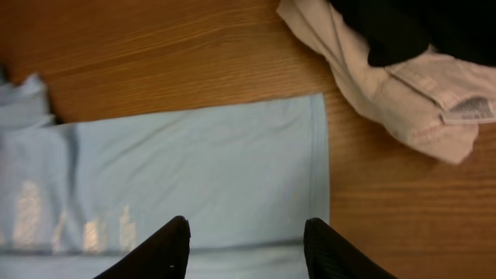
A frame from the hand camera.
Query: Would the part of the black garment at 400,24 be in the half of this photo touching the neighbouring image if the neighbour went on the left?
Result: no
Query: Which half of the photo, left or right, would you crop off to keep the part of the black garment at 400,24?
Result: left
